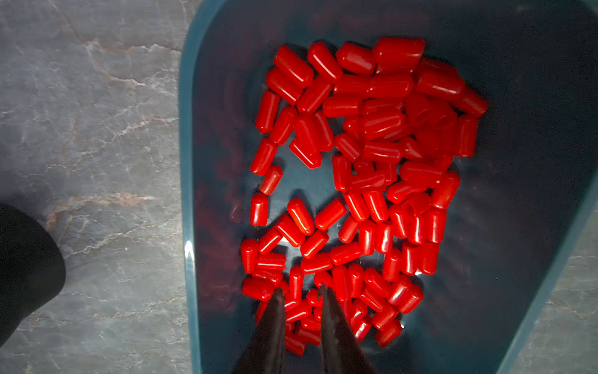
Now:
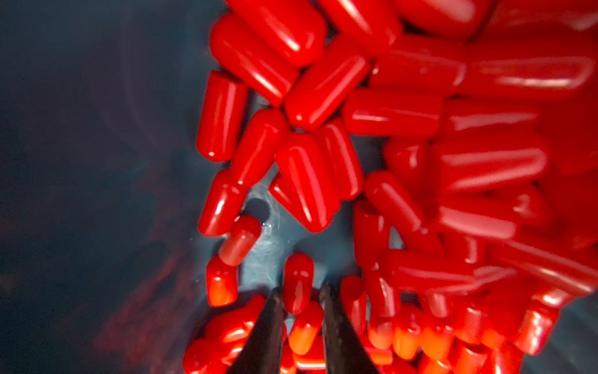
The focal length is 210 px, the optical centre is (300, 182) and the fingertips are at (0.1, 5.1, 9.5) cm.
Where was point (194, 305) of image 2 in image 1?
[243, 223]
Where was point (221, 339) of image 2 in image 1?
[259, 240]
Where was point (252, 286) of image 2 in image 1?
[275, 218]
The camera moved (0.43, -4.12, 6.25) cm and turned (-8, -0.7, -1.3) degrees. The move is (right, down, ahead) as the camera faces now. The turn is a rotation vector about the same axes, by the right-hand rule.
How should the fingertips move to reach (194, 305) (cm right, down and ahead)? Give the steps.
In image 1: (243, 223)
Lens distortion: small
Corrected for the turn = (243, 223) rotated by (8, 0.7, 1.3) degrees = (246, 192)
Shift in y = 192 - 305 = -113 px
Pixels from centre = 192 - 182 = 10 px
Depth = (focal length × move down - pixels from centre × move ahead) / shift = (210 × (-4.12) - 10 × 6.25) / (-113) = (-865.2 - 62.5) / (-113) = -927.7 / (-113) = 8.2 cm
Right of the camera ≈ -4.2 cm
Down from the camera ≈ 4.5 cm
Offset = (right, down, depth) - fingertips = (-4.2, 4.5, 8.2) - (0.1, 5.1, 9.5) = (-4.3, -0.6, -1.3) cm
Between the fingers? maybe
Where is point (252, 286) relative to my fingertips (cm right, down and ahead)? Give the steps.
In image 1: (275, 218)
Lens distortion: small
Corrected for the turn = (275, 218) rotated by (8, 0.7, 1.3) degrees = (277, 188)
Shift in y = 188 - 286 = -98 px
Pixels from centre = 188 - 182 = 6 px
Depth = (focal length × move down - pixels from centre × move ahead) / shift = (210 × (-4.12) - 6 × 6.25) / (-98) = (-865.2 - 37.5) / (-98) = -902.7 / (-98) = 9.2 cm
Right of the camera ≈ -2.1 cm
Down from the camera ≈ 4.3 cm
Offset = (right, down, depth) - fingertips = (-2.1, 4.3, 9.2) - (0.1, 5.1, 9.5) = (-2.2, -0.8, -0.3) cm
Between the fingers? maybe
